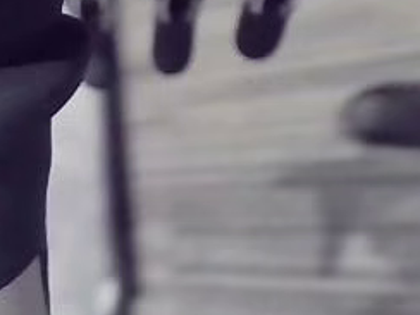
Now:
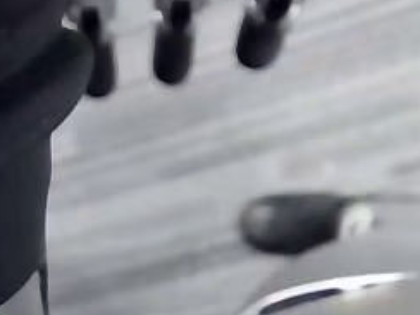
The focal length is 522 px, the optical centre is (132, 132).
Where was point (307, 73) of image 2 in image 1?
[286, 144]
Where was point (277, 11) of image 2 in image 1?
on the gripper
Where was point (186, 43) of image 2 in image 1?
on the gripper
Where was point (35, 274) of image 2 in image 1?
on the gripper
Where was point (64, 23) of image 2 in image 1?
on the gripper
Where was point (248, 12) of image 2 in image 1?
on the gripper
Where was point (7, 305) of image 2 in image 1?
on the gripper
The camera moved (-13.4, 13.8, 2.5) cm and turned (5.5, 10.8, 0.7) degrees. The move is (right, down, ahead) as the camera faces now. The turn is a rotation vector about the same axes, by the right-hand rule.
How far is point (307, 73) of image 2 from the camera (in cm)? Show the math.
In image 1: (286, 144)
Lens distortion: small
With the camera's turn undone = (286, 144) rotated by (-5.5, -10.8, -0.7) degrees = (185, 192)
Parallax in x = 185 - 307 = -122 px
Pixels from centre = 185 - 132 = 53 px
Depth = (focal length * move right - pixels from centre * move ahead) / parallax = (522 * (-13.4) - 53 * 2.5) / (-122) = (-6994.8 - 132.5) / (-122) = -7127.3 / (-122) = 58.4 cm
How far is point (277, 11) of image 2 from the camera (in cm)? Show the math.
In image 1: it moves with the camera, so can't triangulate
Estimated depth: about 17.6 cm
